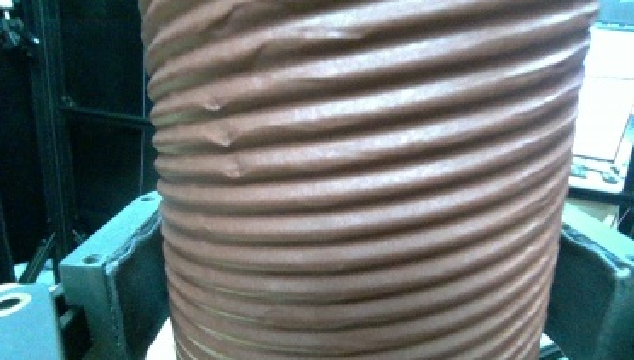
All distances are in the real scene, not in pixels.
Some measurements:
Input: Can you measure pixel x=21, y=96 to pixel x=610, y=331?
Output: approx. 1.56 m
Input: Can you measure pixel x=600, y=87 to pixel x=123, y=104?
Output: approx. 2.01 m
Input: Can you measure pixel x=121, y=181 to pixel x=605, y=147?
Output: approx. 2.12 m
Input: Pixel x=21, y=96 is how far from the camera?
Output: approx. 1.20 m
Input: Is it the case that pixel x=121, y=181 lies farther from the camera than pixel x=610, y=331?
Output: yes
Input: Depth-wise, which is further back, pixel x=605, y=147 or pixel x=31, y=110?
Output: pixel x=605, y=147
